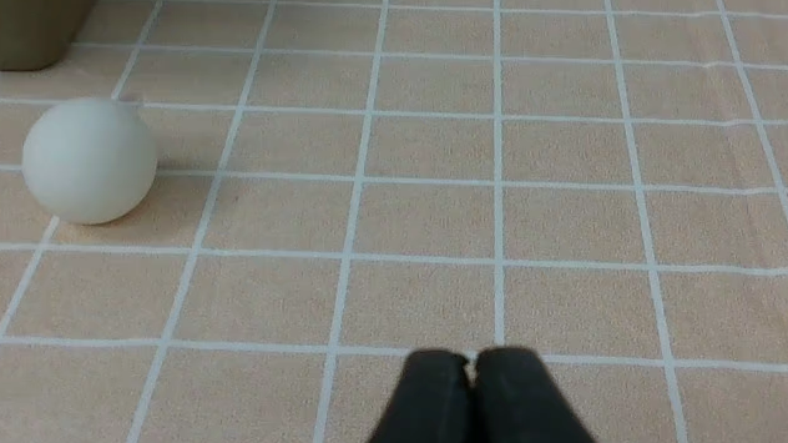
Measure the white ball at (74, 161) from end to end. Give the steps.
Actual size ~ 3.9 cm
Endpoints: (23, 161), (156, 161)
Apparent size = 156 - 23 = 133 px
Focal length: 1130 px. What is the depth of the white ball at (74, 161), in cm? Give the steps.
Distance = focal length * actual size / apparent size = 1130 * 3.9 / 133 = 33.1 cm
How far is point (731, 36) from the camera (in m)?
0.47
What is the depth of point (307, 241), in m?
0.36
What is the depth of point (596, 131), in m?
0.41
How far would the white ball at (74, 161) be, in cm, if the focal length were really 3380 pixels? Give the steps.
Distance = focal length * actual size / apparent size = 3380 * 3.9 / 133 = 99.1 cm
